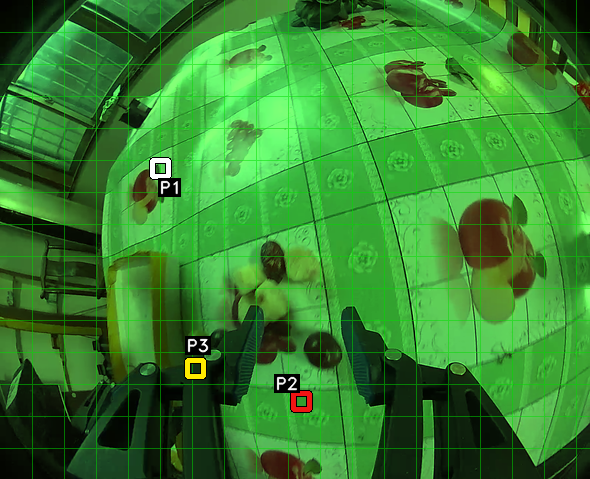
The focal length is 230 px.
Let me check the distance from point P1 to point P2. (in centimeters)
36
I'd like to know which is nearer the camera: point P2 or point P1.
point P2
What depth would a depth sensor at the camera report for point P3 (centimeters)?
7
